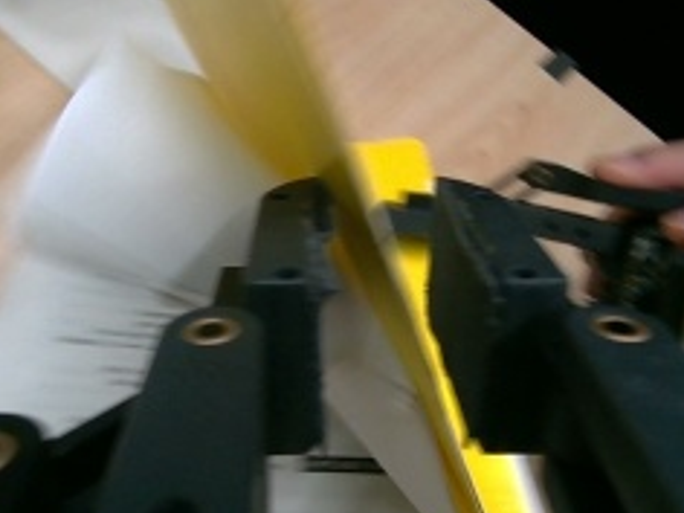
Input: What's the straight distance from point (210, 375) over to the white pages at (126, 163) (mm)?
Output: 206 millimeters
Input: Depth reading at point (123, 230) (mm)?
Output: 237 millimeters
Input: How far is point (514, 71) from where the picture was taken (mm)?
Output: 447 millimeters
